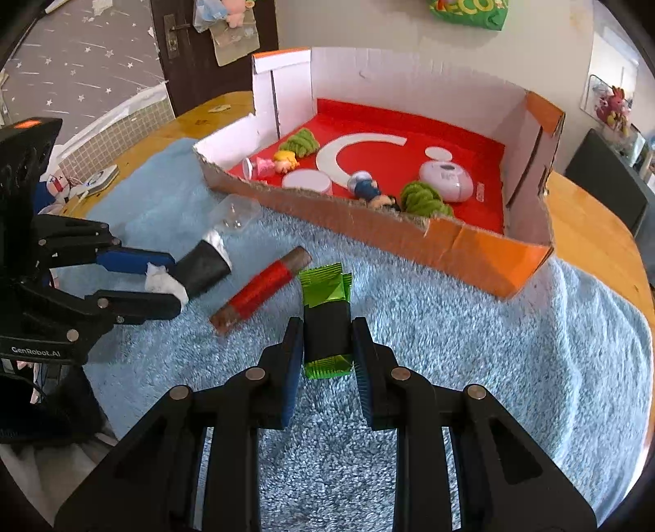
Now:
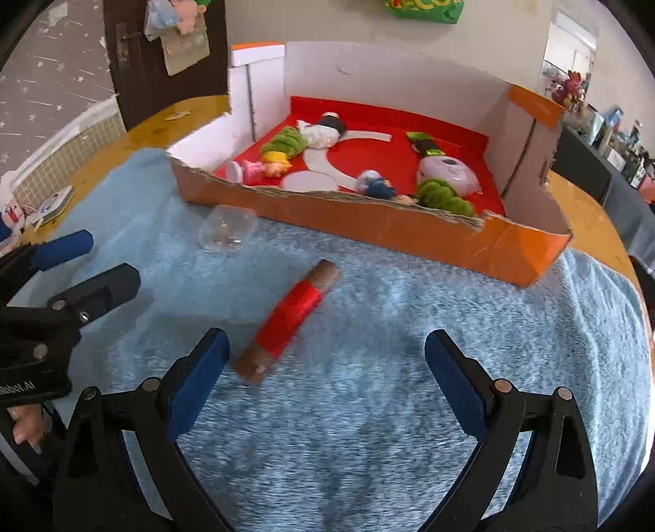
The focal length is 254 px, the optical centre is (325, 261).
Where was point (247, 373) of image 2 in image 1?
[217, 325]
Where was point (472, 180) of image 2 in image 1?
[467, 186]
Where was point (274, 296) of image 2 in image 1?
[256, 271]
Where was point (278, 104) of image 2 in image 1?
[305, 106]
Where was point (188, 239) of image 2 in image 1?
[204, 219]
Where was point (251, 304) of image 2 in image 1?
[238, 275]
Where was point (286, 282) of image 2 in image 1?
[269, 262]
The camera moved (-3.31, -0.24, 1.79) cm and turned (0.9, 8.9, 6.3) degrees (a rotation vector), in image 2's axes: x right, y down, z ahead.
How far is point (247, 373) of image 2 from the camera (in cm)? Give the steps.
In image 1: (217, 325)
Lens distortion: too large to triangulate
Estimated depth ≈ 7.6 cm
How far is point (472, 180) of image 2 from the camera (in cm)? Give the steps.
In image 1: (467, 186)
Lens distortion: too large to triangulate
Estimated depth ≈ 15.2 cm
